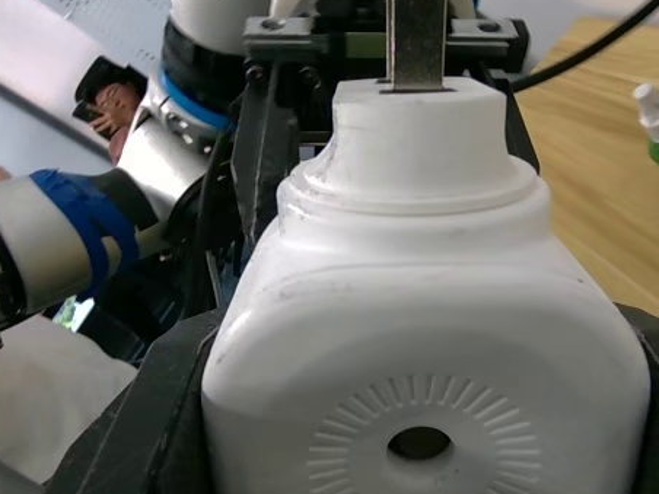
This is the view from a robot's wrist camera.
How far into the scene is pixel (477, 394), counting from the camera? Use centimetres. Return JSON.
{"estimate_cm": 6.9}
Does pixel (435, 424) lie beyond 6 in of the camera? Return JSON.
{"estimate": false}
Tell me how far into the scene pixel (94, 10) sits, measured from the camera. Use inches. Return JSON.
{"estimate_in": 41.9}
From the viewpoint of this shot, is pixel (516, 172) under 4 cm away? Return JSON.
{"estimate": false}
